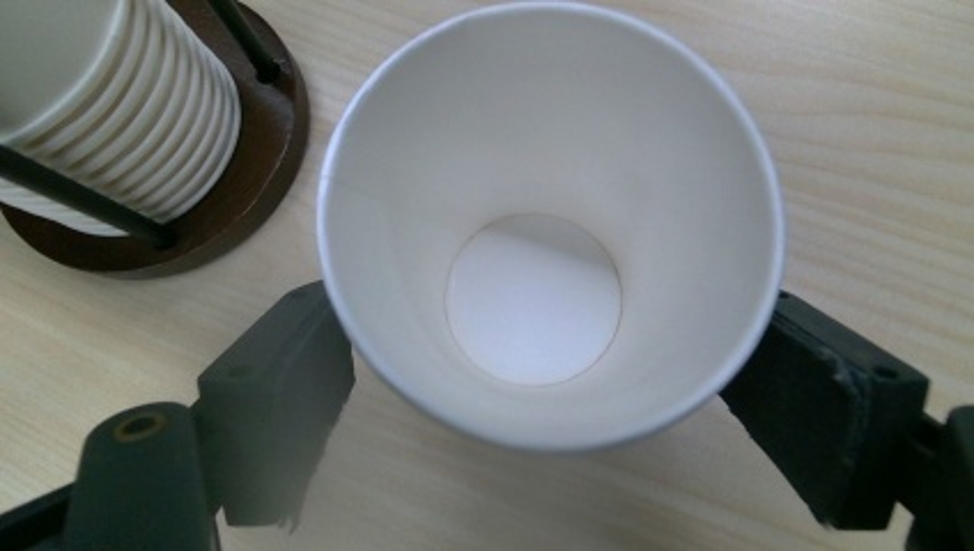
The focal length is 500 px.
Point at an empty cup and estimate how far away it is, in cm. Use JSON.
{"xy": [538, 219], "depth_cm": 15.5}
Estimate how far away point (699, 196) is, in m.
0.08
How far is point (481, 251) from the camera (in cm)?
15.5
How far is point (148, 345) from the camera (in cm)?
16.0
